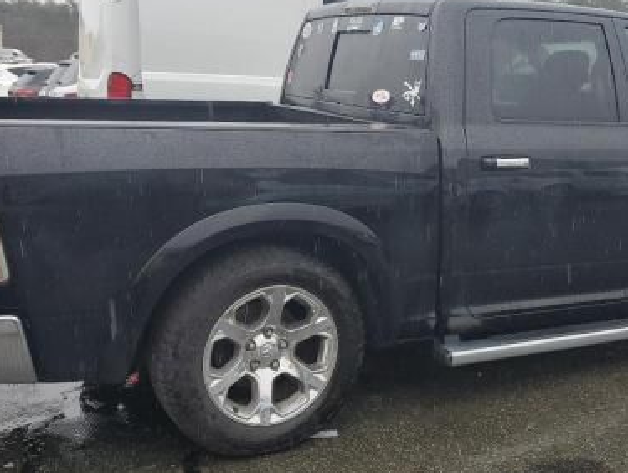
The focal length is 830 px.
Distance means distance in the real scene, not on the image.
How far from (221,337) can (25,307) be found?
0.74 metres

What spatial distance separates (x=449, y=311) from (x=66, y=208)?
5.68 ft

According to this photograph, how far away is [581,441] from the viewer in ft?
11.7

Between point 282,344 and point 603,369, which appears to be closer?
point 282,344

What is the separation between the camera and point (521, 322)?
393cm

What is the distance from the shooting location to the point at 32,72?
21.5 m

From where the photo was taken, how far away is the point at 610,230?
4.01 metres

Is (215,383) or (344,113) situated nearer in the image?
(215,383)

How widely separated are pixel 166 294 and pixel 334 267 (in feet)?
2.34

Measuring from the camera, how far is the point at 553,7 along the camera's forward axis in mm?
4057

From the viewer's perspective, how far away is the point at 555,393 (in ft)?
13.6

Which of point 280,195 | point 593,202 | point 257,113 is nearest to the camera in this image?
point 280,195

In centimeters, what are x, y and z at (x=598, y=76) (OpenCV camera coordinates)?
(144, -81, 406)

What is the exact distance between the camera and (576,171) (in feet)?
12.7

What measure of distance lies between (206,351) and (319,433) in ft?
2.42

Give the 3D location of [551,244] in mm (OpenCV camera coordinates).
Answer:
(1140, 37, 3888)

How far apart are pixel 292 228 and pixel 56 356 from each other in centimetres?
100

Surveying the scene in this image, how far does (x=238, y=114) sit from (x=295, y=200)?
5.76ft

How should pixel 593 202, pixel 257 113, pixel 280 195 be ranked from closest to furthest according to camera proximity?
pixel 280 195 < pixel 593 202 < pixel 257 113

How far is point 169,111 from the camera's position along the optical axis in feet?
15.9

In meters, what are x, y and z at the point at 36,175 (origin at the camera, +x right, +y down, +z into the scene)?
(-0.96, -0.21, 2.98)

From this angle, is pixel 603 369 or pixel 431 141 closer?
pixel 431 141

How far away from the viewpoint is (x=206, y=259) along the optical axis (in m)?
3.33
